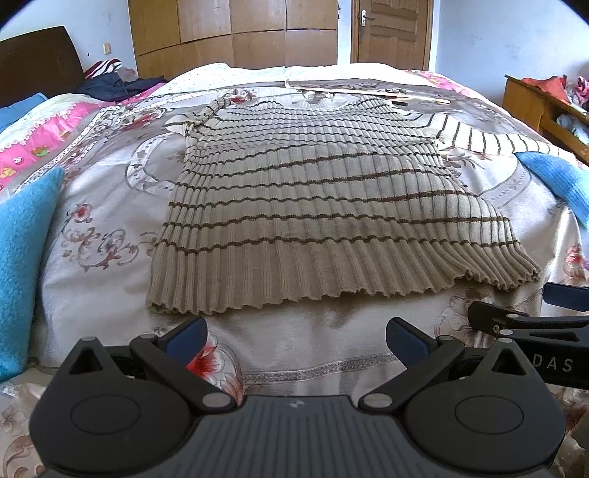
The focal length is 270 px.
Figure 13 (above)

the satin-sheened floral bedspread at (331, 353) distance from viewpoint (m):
0.16
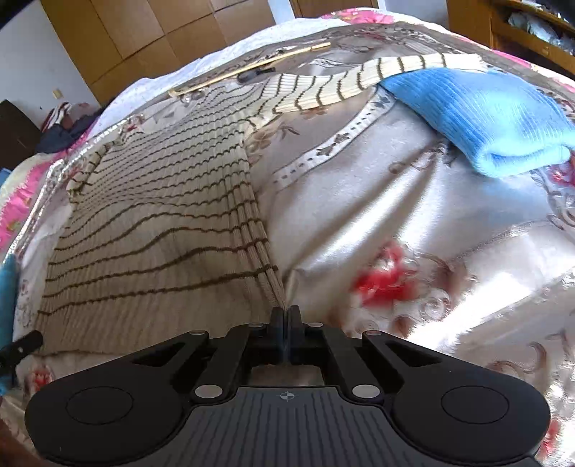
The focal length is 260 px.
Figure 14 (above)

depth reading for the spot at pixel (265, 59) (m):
0.57
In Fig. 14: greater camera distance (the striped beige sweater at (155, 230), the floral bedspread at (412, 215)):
striped beige sweater
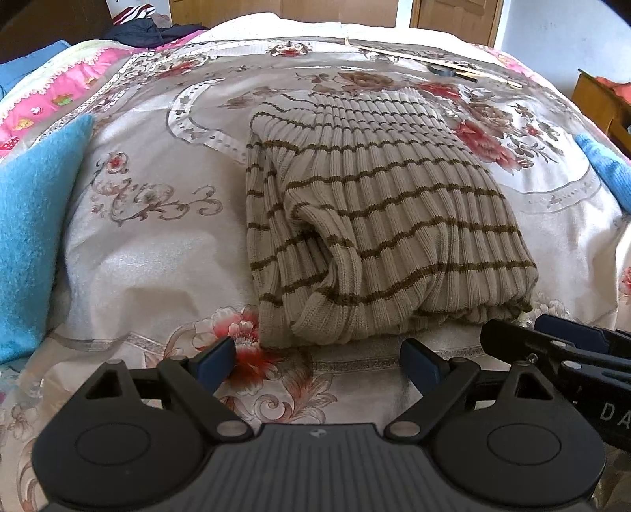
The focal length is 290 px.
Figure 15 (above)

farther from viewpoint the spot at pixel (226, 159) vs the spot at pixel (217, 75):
spot at pixel (217, 75)
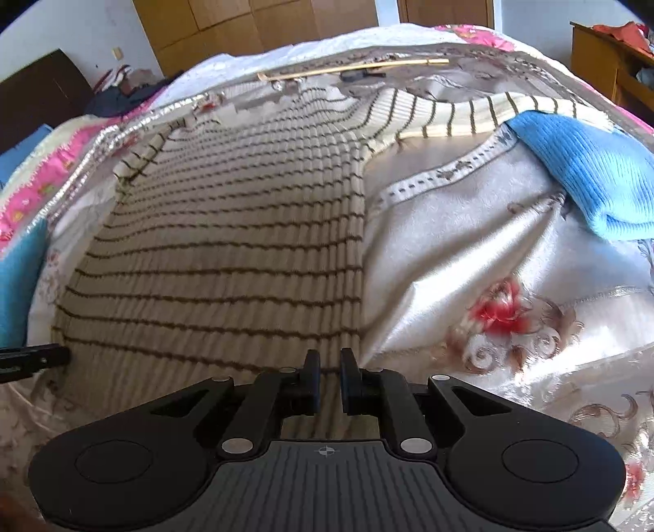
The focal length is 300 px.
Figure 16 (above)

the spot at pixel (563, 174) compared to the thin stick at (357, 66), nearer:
spot at pixel (563, 174)
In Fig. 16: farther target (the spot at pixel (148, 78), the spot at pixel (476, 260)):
spot at pixel (148, 78)
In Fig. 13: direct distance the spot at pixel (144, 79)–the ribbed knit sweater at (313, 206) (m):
1.21
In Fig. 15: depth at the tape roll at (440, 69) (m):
0.52
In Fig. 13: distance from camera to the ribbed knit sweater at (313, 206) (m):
0.24
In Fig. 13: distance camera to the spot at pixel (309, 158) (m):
0.28
